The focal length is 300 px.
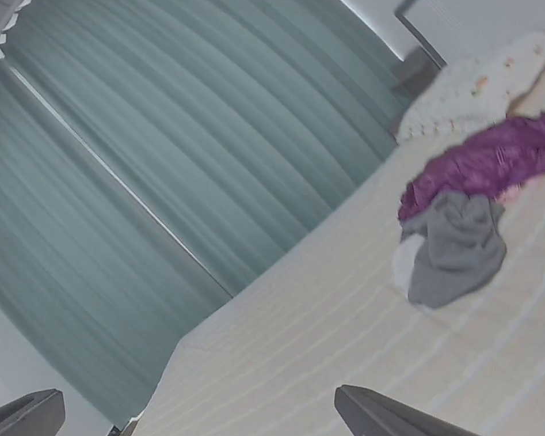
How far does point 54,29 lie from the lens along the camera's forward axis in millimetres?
1468

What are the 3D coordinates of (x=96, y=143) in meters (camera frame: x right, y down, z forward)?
(-1.058, -0.487, 1.607)

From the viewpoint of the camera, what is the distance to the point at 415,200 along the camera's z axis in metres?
0.63

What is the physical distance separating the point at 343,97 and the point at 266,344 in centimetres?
141.1

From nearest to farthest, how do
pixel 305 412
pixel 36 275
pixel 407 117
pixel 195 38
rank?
1. pixel 305 412
2. pixel 407 117
3. pixel 195 38
4. pixel 36 275

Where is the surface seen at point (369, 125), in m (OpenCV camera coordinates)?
(0.564, -0.522, 1.703)

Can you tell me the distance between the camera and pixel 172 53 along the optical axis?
156.1 cm

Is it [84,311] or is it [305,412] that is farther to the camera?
[84,311]

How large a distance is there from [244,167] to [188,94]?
532mm

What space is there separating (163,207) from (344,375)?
1.47 metres

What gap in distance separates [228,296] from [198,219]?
0.51 m

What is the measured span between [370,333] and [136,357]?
190.0 cm

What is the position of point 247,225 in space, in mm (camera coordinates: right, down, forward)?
(-140, 42, 1738)

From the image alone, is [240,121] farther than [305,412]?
Yes

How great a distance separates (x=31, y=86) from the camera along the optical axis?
151.0 centimetres

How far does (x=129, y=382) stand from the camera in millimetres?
1873

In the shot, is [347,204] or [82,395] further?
[82,395]

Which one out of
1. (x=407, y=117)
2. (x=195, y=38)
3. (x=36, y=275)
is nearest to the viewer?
(x=407, y=117)

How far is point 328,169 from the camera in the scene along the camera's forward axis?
1.72 meters

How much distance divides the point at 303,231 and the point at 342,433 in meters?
1.40

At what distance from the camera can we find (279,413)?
511mm

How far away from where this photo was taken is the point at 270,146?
66.27 inches

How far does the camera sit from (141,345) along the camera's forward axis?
6.008 ft
